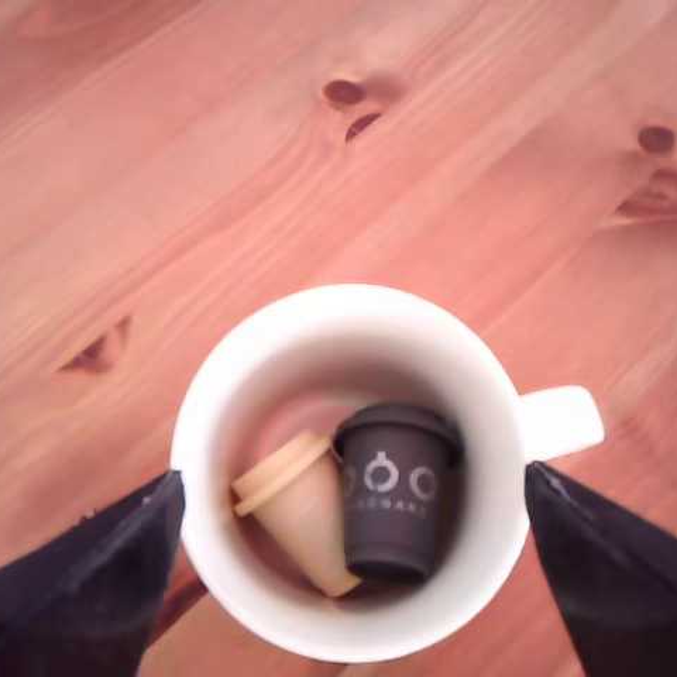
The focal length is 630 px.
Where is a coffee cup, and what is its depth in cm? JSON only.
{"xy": [382, 342], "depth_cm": 16.2}
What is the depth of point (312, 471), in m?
0.177
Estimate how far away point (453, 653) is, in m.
0.204
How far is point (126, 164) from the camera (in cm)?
25.5
